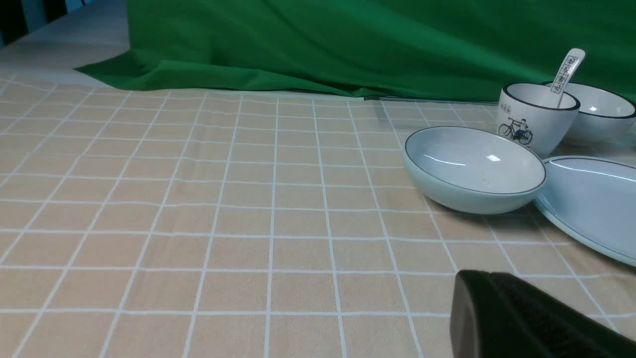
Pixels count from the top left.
> Would the black-rimmed cup @ x=535, y=125 go between two walls 52 mm apart? Answer yes or no.
No
> How far is the spoon @ x=575, y=56 from me, looking through this camera? Answer in a sentence.
Measured from the camera, the spoon @ x=575, y=56 is 470 mm away.
